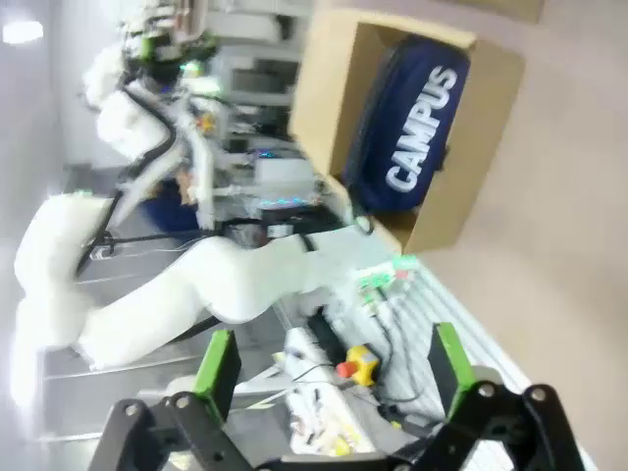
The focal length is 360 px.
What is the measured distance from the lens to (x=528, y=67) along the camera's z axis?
0.276m

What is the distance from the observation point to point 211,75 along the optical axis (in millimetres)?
1953

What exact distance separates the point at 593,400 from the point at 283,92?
2.188 metres

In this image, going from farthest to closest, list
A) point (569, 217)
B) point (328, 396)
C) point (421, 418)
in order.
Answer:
1. point (328, 396)
2. point (421, 418)
3. point (569, 217)

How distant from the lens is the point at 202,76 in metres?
2.082

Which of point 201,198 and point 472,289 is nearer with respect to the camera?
point 472,289

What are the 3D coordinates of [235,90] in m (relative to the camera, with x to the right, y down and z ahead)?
(-0.477, -0.916, 1.985)

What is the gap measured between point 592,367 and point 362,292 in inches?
19.92

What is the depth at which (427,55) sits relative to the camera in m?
0.318

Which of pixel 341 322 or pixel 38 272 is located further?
pixel 341 322

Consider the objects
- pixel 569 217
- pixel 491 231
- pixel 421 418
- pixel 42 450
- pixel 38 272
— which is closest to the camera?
pixel 569 217

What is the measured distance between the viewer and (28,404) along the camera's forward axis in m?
2.006

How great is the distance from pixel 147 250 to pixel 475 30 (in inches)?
181.37

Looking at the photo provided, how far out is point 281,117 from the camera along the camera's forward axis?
7.262 feet

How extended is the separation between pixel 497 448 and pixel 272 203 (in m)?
2.141

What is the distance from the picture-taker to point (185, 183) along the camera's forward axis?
2.665 metres

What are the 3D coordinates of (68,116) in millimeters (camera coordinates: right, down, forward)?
(-3927, -1994, 4429)

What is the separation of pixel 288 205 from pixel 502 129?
2.145 meters

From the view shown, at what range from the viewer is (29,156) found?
2931 millimetres

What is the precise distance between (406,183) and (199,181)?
2.101 meters

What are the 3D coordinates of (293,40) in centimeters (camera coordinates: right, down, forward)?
(-14.8, -145.2, 227.6)

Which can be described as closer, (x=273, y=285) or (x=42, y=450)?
(x=273, y=285)

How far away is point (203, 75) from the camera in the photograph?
81.39 inches
